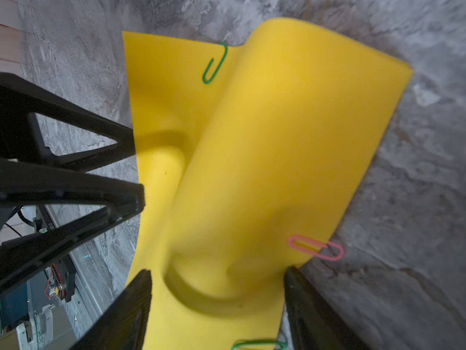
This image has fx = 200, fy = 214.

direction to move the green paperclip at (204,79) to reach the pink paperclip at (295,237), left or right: right
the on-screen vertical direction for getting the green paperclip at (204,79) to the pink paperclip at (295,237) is down
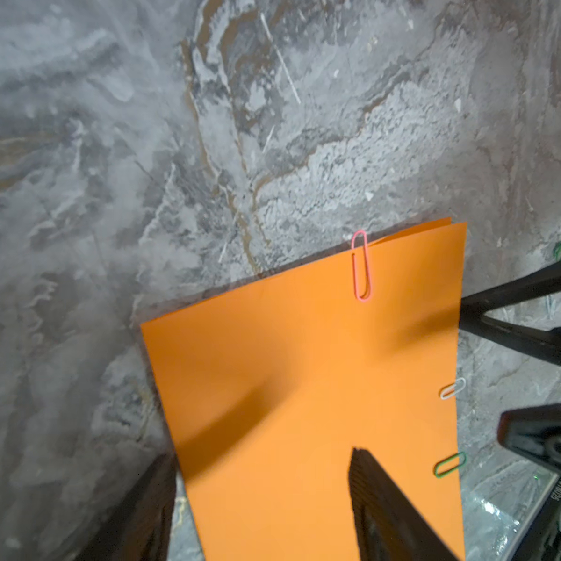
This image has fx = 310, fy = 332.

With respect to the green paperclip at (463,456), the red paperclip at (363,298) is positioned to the left in the frame.
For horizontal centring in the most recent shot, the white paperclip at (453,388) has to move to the left.
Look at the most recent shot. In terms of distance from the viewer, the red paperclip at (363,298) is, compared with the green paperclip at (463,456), closer.
